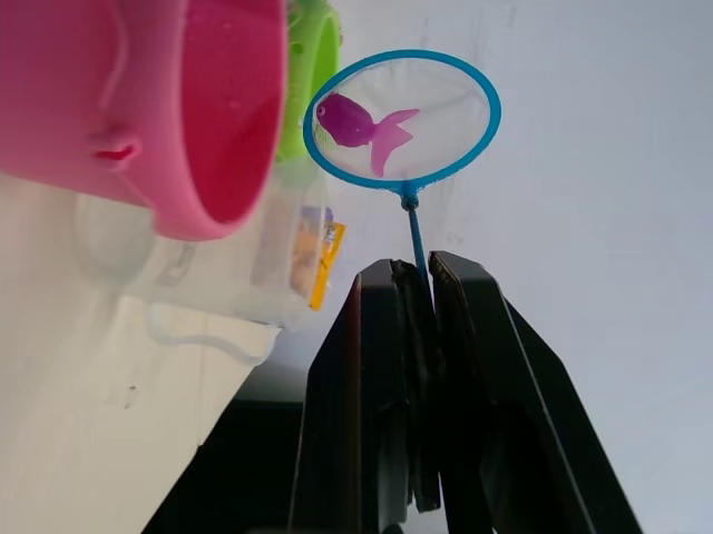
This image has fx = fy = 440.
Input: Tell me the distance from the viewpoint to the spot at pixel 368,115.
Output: 17.8 centimeters
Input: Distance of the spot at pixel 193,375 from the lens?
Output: 40.6 centimeters
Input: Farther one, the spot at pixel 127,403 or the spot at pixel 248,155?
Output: the spot at pixel 127,403
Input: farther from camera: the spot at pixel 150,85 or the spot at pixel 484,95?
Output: the spot at pixel 484,95
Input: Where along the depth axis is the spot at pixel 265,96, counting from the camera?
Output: 19.4 centimeters
